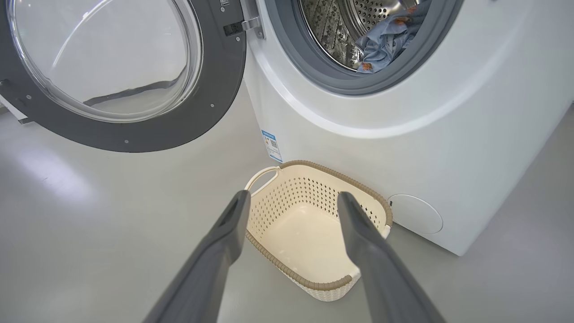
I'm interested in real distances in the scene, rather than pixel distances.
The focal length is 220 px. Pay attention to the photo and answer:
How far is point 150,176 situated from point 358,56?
0.82 metres

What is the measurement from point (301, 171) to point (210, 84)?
0.909 feet

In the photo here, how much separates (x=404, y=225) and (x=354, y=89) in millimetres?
297

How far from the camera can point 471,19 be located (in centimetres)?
21.9

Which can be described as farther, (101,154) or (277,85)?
(101,154)

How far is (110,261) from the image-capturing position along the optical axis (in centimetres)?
55.6

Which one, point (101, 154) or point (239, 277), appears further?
point (101, 154)

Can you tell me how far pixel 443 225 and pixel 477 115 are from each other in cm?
21.4

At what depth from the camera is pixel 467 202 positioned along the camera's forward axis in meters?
0.32

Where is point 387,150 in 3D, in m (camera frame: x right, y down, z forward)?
(0.169, -0.018, 0.372)

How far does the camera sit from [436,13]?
0.773 ft

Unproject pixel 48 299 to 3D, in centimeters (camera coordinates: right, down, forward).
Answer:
(-58.8, 34.1, 49.7)

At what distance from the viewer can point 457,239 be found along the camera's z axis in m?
0.37

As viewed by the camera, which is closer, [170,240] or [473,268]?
[473,268]

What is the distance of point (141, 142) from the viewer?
1.548 feet

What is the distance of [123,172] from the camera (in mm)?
881

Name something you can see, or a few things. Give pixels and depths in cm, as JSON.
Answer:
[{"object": "clothes", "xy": [385, 41], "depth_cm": 36.7}, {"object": "basket", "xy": [327, 172], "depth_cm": 47.9}]

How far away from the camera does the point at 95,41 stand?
1.098 ft
